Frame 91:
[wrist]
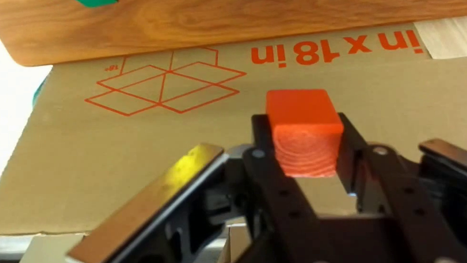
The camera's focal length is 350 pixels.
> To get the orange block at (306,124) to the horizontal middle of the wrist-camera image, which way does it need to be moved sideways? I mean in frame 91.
left
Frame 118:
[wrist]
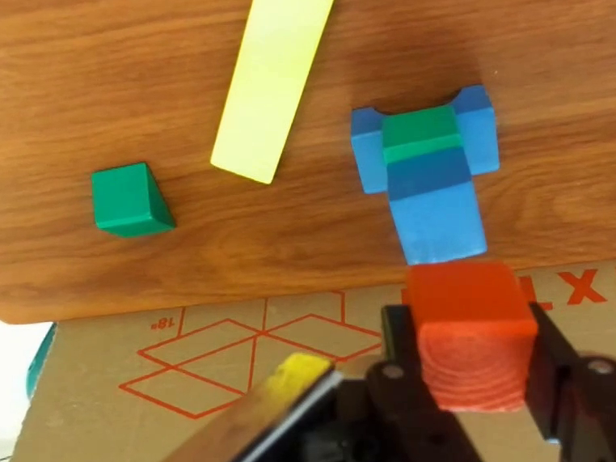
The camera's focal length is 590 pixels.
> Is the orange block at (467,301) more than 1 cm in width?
yep
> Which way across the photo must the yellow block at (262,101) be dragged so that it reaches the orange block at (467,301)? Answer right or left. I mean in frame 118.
right
